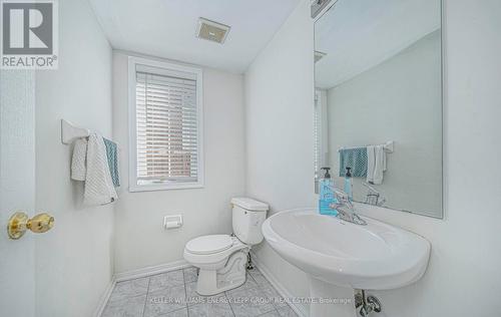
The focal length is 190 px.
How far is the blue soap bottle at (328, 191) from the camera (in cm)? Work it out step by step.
Endpoints: (325, 166), (328, 215)
Real size ≈ 26.7 cm
Apparent size = √((328 − 325)² + (215 − 166)²) = 49 px
Distance from the camera = focal length × real size ÷ apparent size = 190 × 26.7 ÷ 49 = 103.5 cm
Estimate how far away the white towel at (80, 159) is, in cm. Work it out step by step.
Endpoints: (80, 137), (77, 181)
Real size ≈ 23.9 cm
Apparent size = √((80 − 77)² + (181 − 137)²) = 44 px
Distance from the camera = focal length × real size ÷ apparent size = 190 × 23.9 ÷ 44 = 103.2 cm
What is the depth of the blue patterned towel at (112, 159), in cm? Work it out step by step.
Endpoints: (109, 139), (118, 186)
Real size ≈ 36.4 cm
Apparent size = √((118 − 109)² + (186 − 139)²) = 48 px
Distance from the camera = focal length × real size ÷ apparent size = 190 × 36.4 ÷ 48 = 144.1 cm
